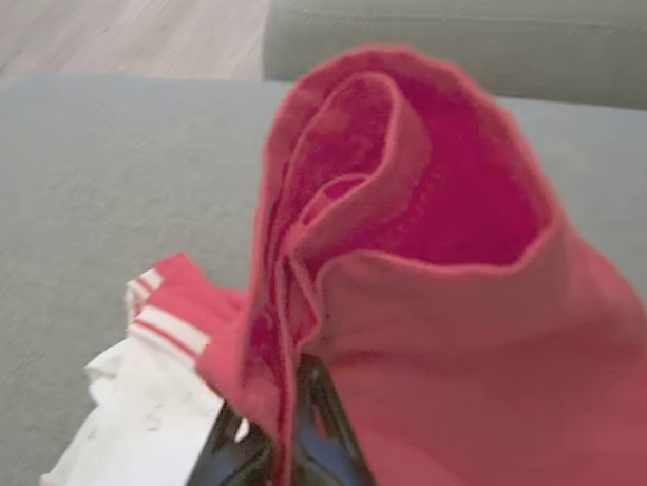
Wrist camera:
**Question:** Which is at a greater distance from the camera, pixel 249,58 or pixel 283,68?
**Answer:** Pixel 249,58.

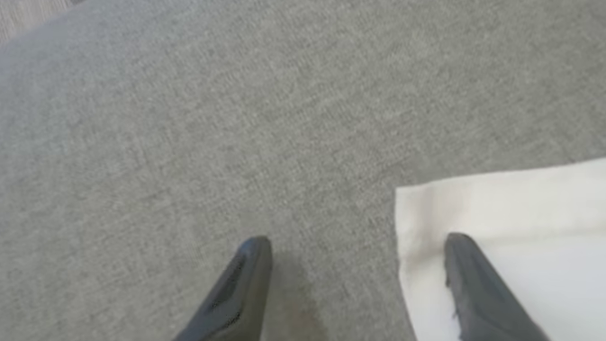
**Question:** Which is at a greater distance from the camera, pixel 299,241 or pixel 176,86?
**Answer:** Pixel 176,86.

